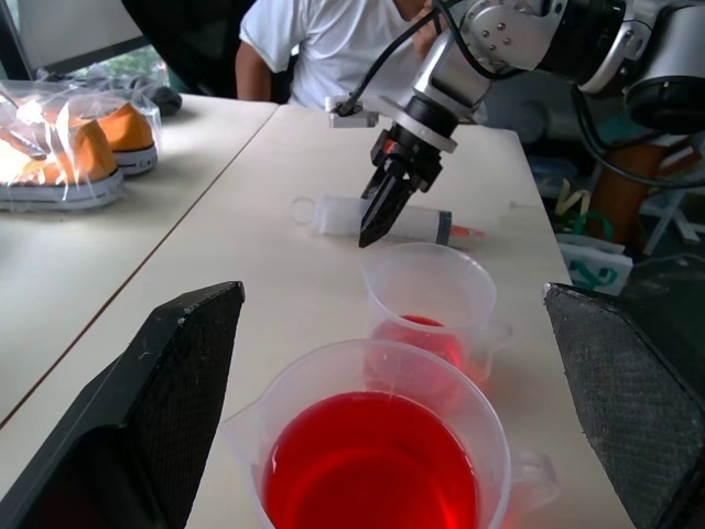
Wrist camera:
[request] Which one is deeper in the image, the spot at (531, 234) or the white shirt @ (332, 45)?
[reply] The white shirt @ (332, 45) is deeper.
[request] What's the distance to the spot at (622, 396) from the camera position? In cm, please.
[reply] 7.1 cm, roughly.
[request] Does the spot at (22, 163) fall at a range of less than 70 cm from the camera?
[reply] yes
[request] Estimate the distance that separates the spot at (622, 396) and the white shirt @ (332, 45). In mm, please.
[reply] Roughly 993 mm in a straight line.
